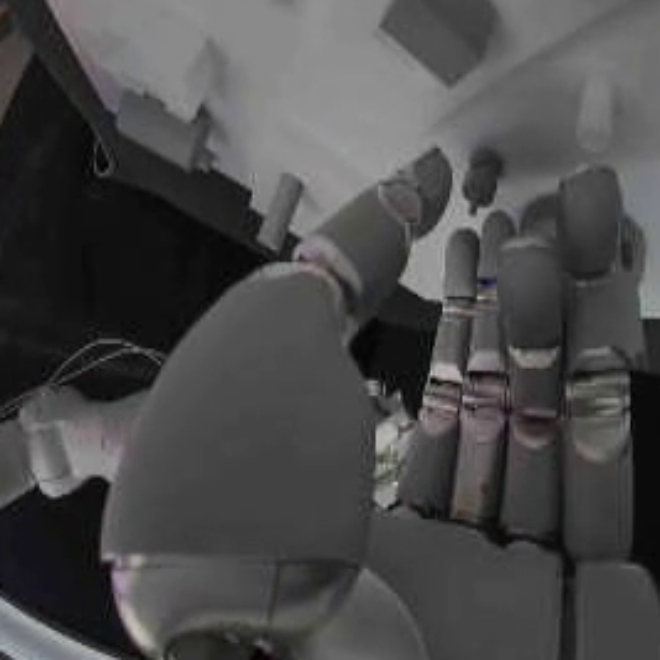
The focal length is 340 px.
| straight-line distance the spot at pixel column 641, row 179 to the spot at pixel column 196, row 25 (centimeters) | 18.3 |
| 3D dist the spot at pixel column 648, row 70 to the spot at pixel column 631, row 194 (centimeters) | 4.9 |
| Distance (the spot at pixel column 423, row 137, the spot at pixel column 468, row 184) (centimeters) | 2.3 |
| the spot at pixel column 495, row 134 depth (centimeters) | 10.3 |
